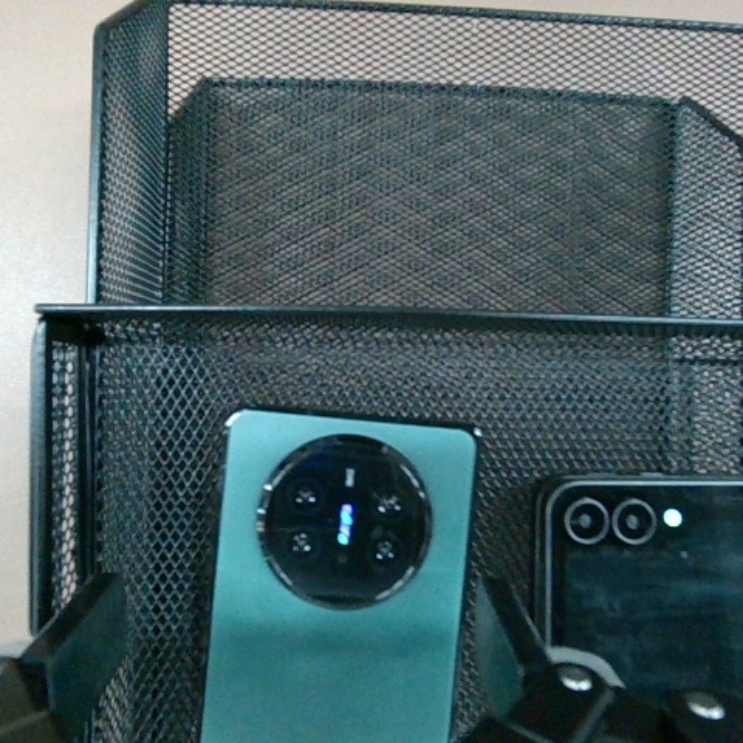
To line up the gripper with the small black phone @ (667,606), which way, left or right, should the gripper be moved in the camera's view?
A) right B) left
A
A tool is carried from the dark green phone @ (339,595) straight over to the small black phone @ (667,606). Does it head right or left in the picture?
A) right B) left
A
